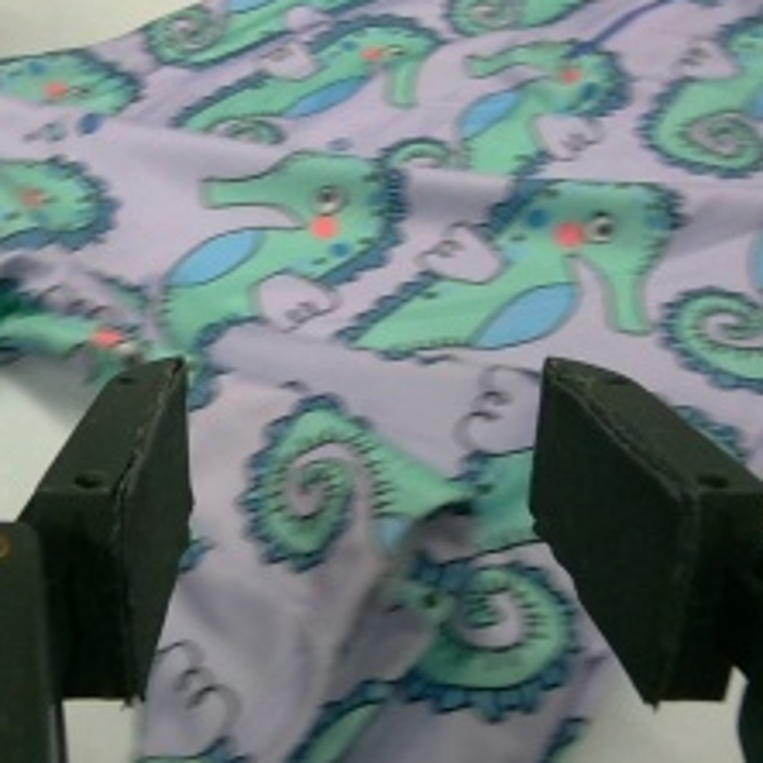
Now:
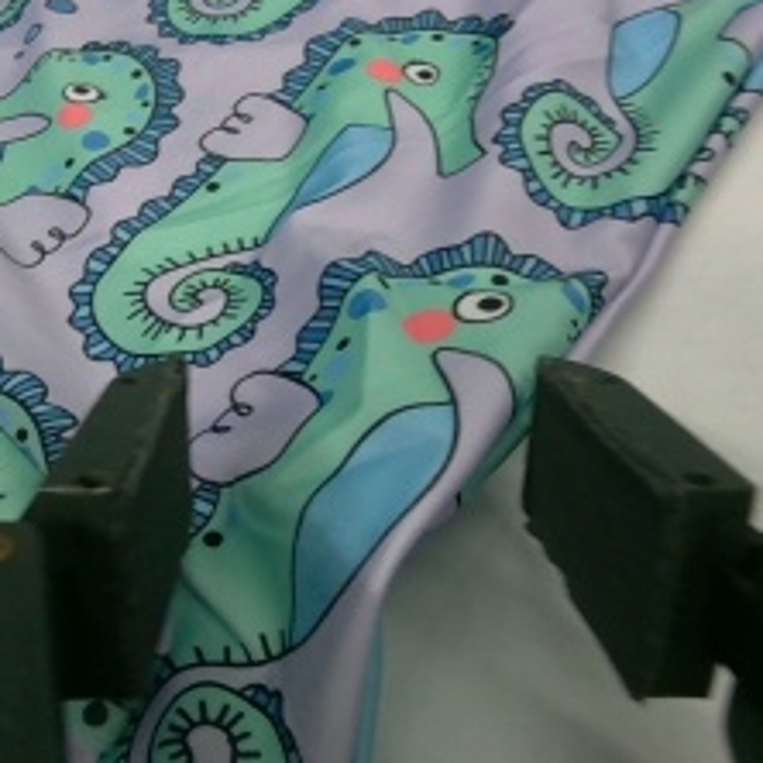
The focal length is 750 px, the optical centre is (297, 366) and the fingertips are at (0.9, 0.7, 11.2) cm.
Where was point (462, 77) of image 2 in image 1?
[637, 245]
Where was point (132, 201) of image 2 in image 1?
[369, 296]
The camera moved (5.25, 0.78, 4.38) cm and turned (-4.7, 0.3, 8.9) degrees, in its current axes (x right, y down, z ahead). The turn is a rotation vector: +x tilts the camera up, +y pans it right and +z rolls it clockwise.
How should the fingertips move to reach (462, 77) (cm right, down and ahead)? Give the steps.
In image 1: (637, 245)
Lens distortion: small
Corrected for the turn = (637, 245) rotated by (4.7, -0.3, -8.9) degrees = (611, 129)
Shift in x = 611 − 462 = 149 px
Pixels from centre = 611 − 297 = 314 px
Depth = (focal length × move right − pixels from centre × move ahead) / shift = (750 × 5.25 − 314 × 4.38) / 149 = (3937.5 − 1375.32) / 149 = 2562.18 / 149 = 17.2 cm
Right of the camera = (x − centre x) × depth / focal length = (462 − 297) × 17.2 / 750 = 3.8 cm
Down from the camera = (y − centre y) × depth / focal length = (77 − 366) × 17.2 / 750 = -6.6 cm
From the fingertips = (right, down, depth) − fingertips = (3.8, -6.6, 17.2) − (0.9, 0.7, 11.2) = (2.9, -7.3, 6.0) cm
Would the fingertips close on that exact spot? no
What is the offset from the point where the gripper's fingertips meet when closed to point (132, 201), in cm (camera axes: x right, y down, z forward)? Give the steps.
In image 1: (369, 296)
Lens distortion: small
Corrected for the turn = (369, 296) rotated by (4.7, -0.3, -8.9) degrees = (349, 223)
Shift in x = 349 − 132 = 217 px
Pixels from centre = 349 − 297 = 52 px
Depth = (focal length × move right − pixels from centre × move ahead) / shift = (750 × 5.25 − 52 × 4.38) / 217 = (3937.5 − 227.76) / 217 = 3709.74 / 217 = 17.1 cm
Right of the camera = (x − centre x) × depth / focal length = (132 − 297) × 17.1 / 750 = -3.8 cm
Down from the camera = (y − centre y) × depth / focal length = (201 − 366) × 17.1 / 750 = -3.8 cm
From the fingertips = (right, down, depth) − fingertips = (-3.8, -3.8, 17.1) − (0.9, 0.7, 11.2) = (-4.7, -4.5, 5.9) cm
Would the fingertips close on that exact spot? no
